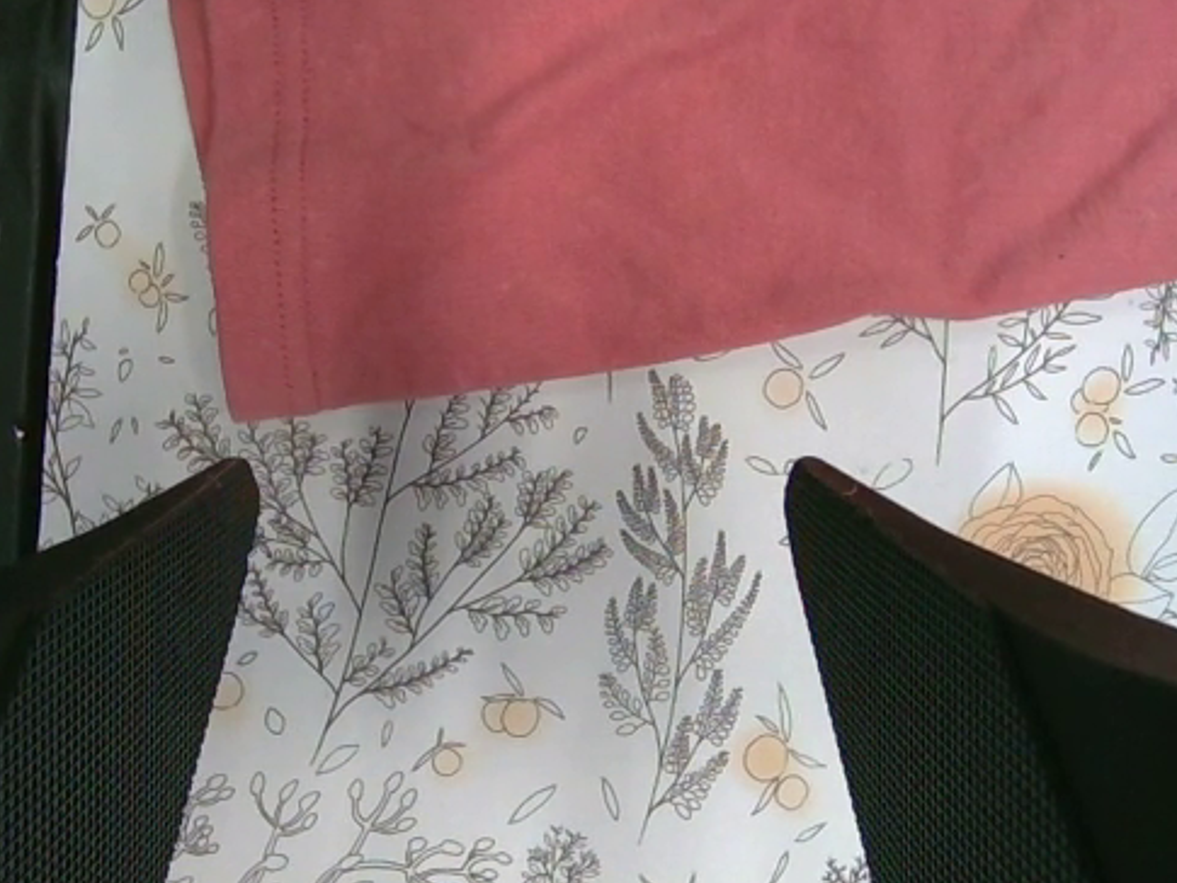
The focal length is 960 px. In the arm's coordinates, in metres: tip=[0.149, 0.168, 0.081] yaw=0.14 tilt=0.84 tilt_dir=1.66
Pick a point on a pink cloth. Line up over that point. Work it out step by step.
Pink cloth: pixel (649, 66)
Going straight down, the gripper lands at: (505, 429)
Offset right in the picture ≈ 0.033 m
Offset up in the picture ≈ 0.082 m
Picture right, in the arm's axes = (cos(yaw), sin(yaw)) = (cos(0.14), sin(0.14)) = (0.990, 0.140)
Picture up, in the arm's axes = (-sin(yaw), cos(yaw)) = (-0.140, 0.990)
Move = offset right · picture right + offset up · picture up = 0.033 · (0.990, 0.140) + 0.082 · (-0.140, 0.990) = (0.021, 0.086) m
Target = tip + move = (0.149, 0.168) + (0.021, 0.086) = (0.170, 0.254) m
Length of the move = √(0.021² + 0.086²) = 0.089 m
Lined up before moving (within 0.02 m)? 0.089 ≥ 0.02, so no
